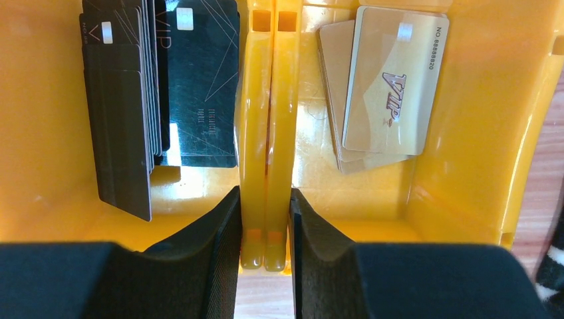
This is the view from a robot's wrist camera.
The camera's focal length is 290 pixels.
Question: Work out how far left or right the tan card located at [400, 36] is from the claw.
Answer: 8.5 centimeters to the right

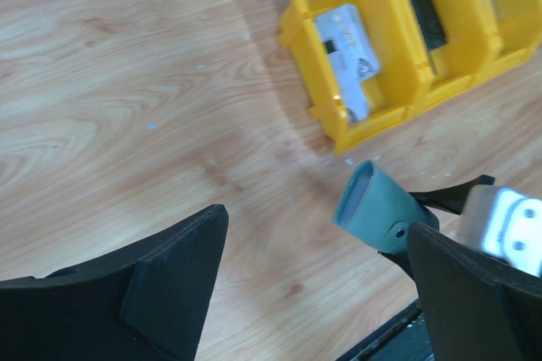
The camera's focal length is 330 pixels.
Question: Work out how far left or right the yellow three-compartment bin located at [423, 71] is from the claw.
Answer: 12.0 centimeters to the right

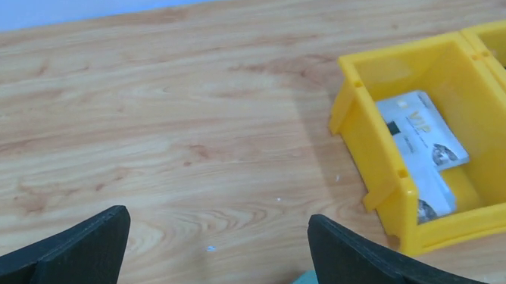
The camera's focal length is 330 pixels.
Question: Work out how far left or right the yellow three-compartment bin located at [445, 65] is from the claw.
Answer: 22.1 centimeters to the right

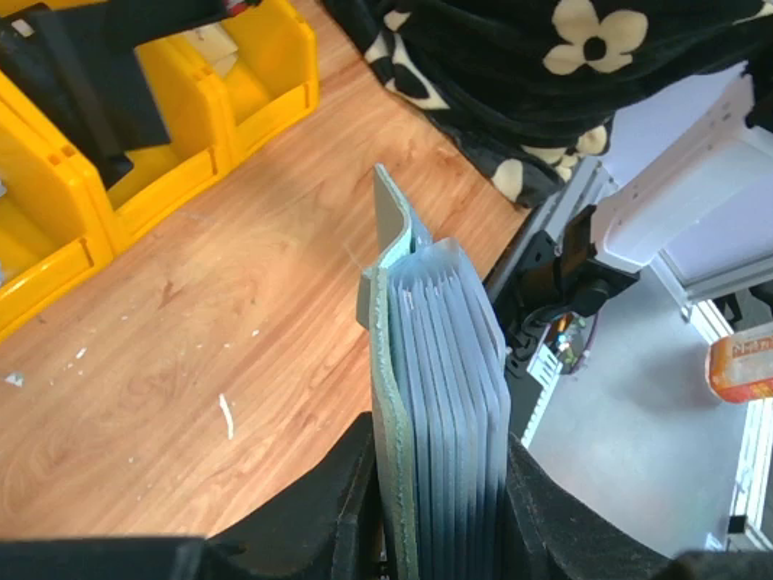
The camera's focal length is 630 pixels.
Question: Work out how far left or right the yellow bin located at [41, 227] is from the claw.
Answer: 27.2 centimeters to the left

